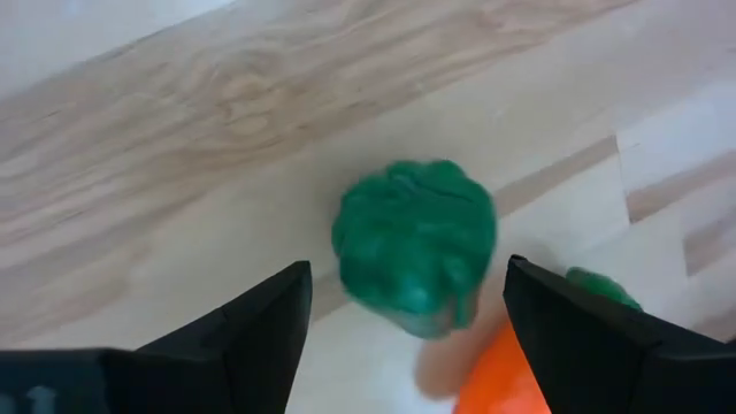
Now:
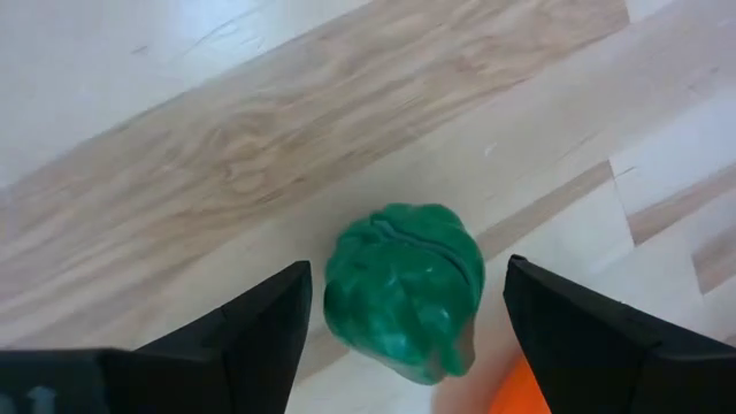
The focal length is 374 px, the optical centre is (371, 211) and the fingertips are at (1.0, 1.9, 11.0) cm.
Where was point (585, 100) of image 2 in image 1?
[599, 71]
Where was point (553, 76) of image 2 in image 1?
[569, 42]
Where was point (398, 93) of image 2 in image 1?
[411, 44]
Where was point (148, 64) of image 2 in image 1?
out of view
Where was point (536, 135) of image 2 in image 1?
[547, 102]
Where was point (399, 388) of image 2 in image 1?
[393, 343]
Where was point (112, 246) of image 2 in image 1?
[103, 180]
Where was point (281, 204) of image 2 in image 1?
[284, 150]
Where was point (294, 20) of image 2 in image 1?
out of view
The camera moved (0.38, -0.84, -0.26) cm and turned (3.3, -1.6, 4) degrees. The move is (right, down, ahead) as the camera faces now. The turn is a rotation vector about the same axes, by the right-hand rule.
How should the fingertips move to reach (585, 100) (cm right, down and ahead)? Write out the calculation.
Same point in image 1: (599, 71)
Lens distortion: small
Without the rotation = (599, 71) rotated by (-3.3, 1.6, -4) degrees = (599, 77)
Disparity in y = 77 − 100 = -23 px
Pixels from centre = 77 − 211 = -134 px
Depth = (focal length × move down − pixels from centre × move ahead) ÷ disparity = (374 × (-0.84) − (-134) × (-0.26)) ÷ (-23) = (-314.16 − 34.84) ÷ (-23) = -349 ÷ (-23) = 15.2 cm
Right of the camera = (x − centre x) × depth ÷ focal length = (585 − 371) × 15.2 ÷ 374 = 8.7 cm
Down from the camera = (y − centre y) × depth ÷ focal length = (100 − 211) × 15.2 ÷ 374 = -4.5 cm
From the fingertips = (right, down, depth) − fingertips = (8.7, -4.5, 15.2) − (1.0, 1.9, 11.0) = (7.7, -6.4, 4.2) cm
Between the fingers? no
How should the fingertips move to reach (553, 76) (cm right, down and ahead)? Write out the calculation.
Same point in image 1: (569, 42)
Lens distortion: small
Without the rotation = (569, 42) rotated by (-3.3, 1.6, -4) degrees = (566, 52)
Disparity in y = 52 − 76 = -24 px
Pixels from centre = 52 − 211 = -159 px
Depth = (focal length × move down − pixels from centre × move ahead) ÷ disparity = (374 × (-0.84) − (-159) × (-0.26)) ÷ (-24) = (-314.16 − 41.34) ÷ (-24) = -355.5 ÷ (-24) = 14.8 cm
Right of the camera = (x − centre x) × depth ÷ focal length = (553 − 371) × 14.8 ÷ 374 = 7.2 cm
Down from the camera = (y − centre y) × depth ÷ focal length = (76 − 211) × 14.8 ÷ 374 = -5.3 cm
From the fingertips = (right, down, depth) − fingertips = (7.2, -5.3, 14.8) − (1.0, 1.9, 11.0) = (6.2, -7.2, 3.8) cm
Between the fingers? no
